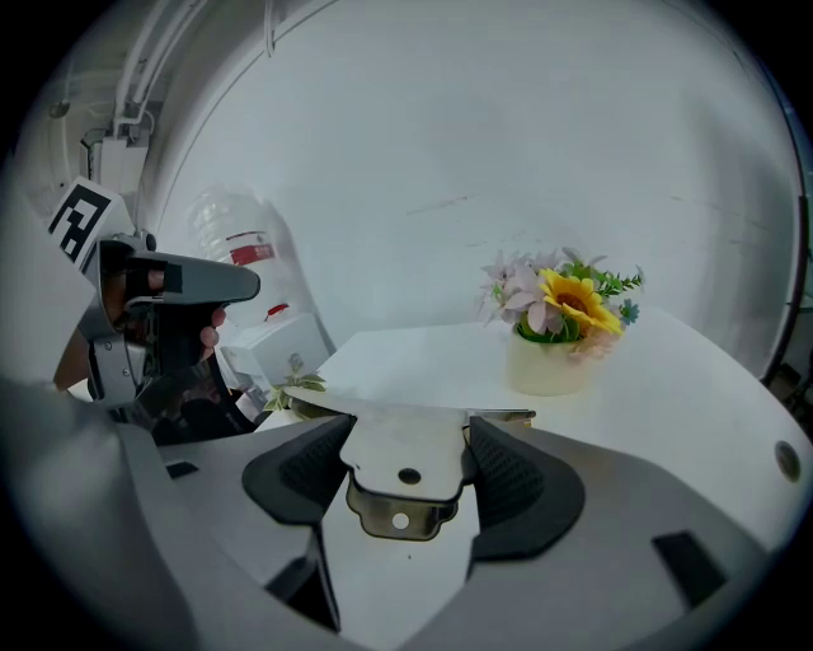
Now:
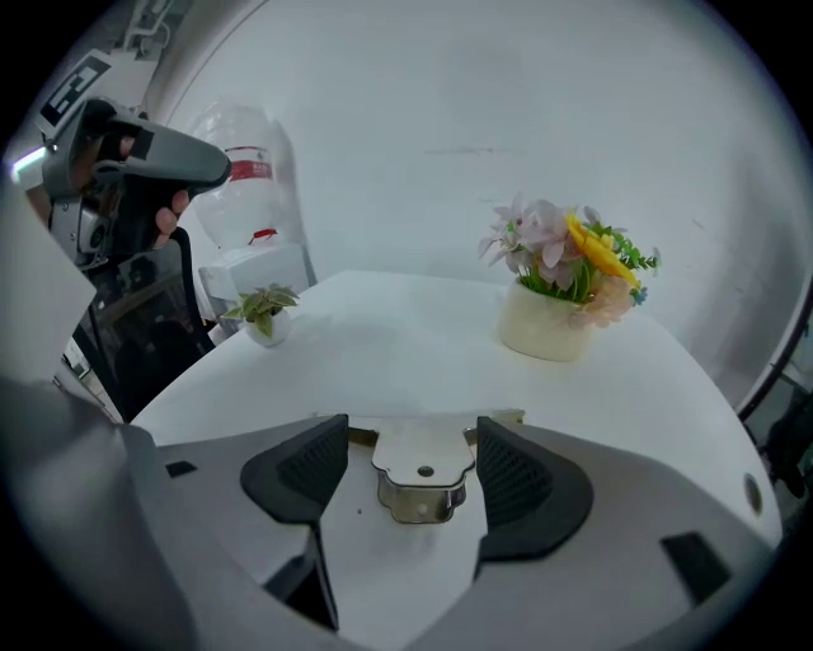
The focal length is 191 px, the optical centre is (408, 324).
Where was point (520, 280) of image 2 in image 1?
[515, 330]
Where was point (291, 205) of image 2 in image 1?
[297, 278]
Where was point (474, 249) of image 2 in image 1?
[472, 292]
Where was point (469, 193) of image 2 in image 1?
[455, 243]
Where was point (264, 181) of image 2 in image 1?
[268, 260]
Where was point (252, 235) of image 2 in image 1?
[266, 313]
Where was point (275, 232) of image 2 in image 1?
[286, 305]
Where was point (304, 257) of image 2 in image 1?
[317, 324]
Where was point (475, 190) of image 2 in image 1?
[460, 238]
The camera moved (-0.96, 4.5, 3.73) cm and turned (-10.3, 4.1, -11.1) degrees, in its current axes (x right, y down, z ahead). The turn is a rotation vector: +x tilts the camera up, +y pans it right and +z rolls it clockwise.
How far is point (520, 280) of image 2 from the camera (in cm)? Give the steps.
Same point in image 1: (515, 330)
Lens distortion: too large to triangulate
Depth by eye ≈ 22.4 cm
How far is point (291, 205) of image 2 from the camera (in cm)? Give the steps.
Same point in image 1: (297, 278)
Lens distortion: too large to triangulate
Depth by eye ≈ 54.2 cm
